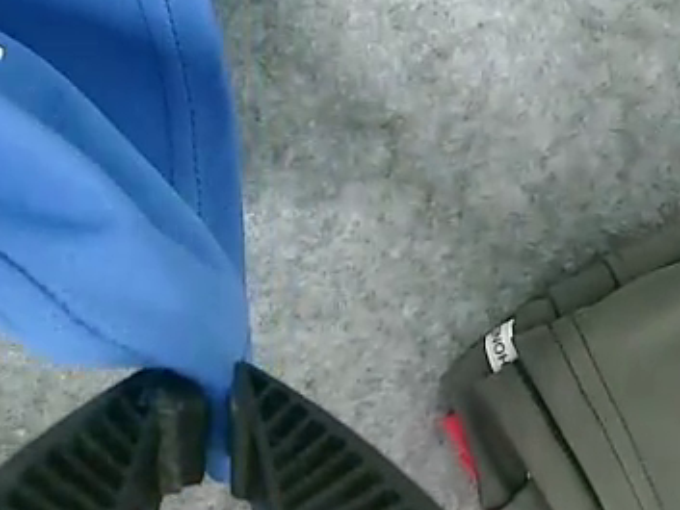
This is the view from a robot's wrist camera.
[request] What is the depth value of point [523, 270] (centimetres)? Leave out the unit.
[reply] 27.5
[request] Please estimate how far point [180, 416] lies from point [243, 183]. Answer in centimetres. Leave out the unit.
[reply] 13.5
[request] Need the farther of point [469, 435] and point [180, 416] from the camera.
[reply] point [469, 435]
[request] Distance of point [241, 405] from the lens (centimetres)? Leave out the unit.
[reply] 12.3
